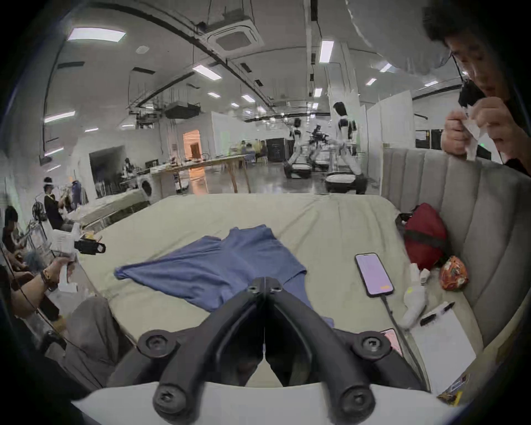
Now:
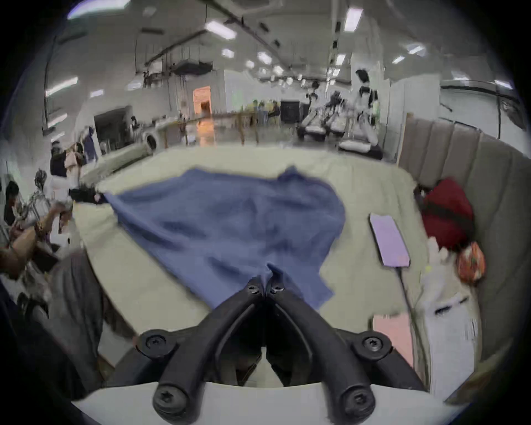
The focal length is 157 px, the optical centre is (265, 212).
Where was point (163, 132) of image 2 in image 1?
[158, 178]
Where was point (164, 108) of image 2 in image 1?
[156, 151]
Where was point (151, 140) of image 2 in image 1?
[146, 185]
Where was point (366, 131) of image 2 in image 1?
[349, 163]
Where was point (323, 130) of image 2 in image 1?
[309, 166]
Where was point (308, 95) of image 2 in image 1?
[291, 133]
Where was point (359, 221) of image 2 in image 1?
[346, 256]
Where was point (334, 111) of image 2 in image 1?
[317, 146]
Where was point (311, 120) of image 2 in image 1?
[297, 158]
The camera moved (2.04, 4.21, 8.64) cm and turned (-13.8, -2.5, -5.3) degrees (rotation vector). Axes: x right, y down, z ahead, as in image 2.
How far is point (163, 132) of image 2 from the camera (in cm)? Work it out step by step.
Same point in image 1: (158, 178)
Lens distortion: too large to triangulate
Estimated depth ≈ 219.4 cm
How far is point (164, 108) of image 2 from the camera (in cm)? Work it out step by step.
Same point in image 1: (156, 151)
Lens distortion: too large to triangulate
Estimated depth ≈ 544.5 cm
